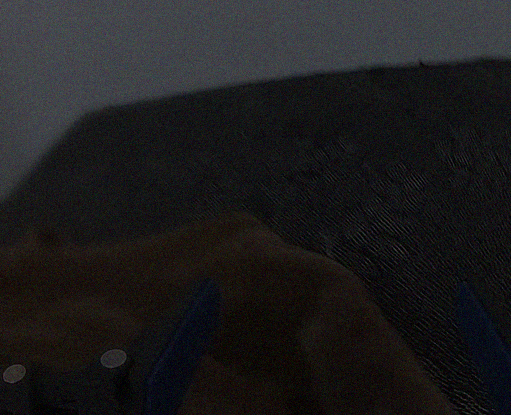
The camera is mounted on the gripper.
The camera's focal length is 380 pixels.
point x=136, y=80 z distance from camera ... 0.606 m
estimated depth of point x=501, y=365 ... 0.066 m
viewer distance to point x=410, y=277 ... 0.226 m
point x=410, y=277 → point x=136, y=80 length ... 0.556 m
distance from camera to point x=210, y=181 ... 0.376 m
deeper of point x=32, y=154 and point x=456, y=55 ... point x=32, y=154
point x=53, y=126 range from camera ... 0.750 m
